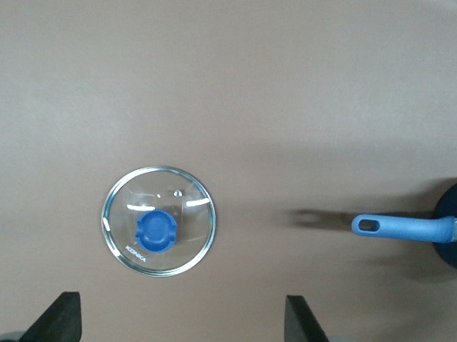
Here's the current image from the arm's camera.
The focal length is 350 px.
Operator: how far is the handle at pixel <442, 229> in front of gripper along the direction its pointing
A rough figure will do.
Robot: About 30 centimeters.
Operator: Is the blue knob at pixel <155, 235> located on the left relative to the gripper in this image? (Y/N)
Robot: Y.
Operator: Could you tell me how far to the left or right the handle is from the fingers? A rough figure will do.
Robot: Right by 33 centimeters.
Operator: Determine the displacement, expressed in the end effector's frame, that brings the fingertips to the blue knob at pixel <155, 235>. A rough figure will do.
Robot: Left by 6 centimeters, down by 4 centimeters, forward by 32 centimeters.
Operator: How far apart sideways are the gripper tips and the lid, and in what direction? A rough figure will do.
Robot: Left by 5 centimeters.
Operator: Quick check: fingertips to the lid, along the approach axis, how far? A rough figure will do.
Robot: About 32 centimeters.
